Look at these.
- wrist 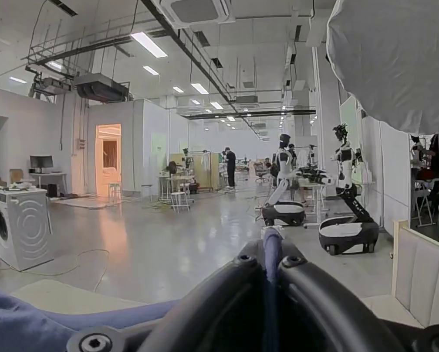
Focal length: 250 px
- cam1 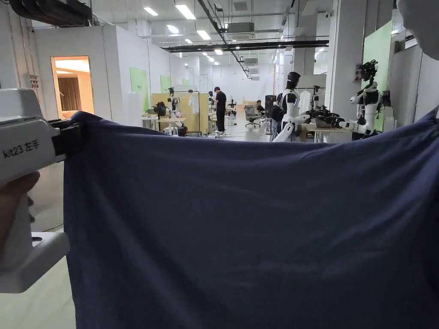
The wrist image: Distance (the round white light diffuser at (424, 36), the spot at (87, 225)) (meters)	5.43
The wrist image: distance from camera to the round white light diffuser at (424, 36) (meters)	0.57
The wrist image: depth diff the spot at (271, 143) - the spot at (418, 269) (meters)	6.97
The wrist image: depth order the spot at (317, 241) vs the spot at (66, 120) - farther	spot at (66, 120)
